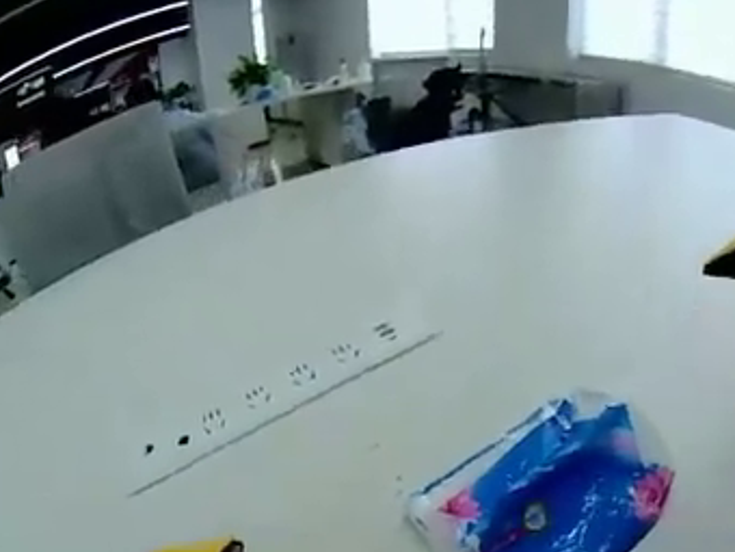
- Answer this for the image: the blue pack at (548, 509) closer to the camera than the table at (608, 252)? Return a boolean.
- true
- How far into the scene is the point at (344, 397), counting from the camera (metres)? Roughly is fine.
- Its depth is about 0.34 m.
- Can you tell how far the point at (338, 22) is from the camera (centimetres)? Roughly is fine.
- Maybe 440 cm.
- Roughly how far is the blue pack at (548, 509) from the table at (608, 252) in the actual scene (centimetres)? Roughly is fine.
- That's roughly 36 cm.
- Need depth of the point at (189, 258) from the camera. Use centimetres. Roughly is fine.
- Approximately 65 cm.
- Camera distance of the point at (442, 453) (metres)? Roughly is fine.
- It's 0.28 m away.
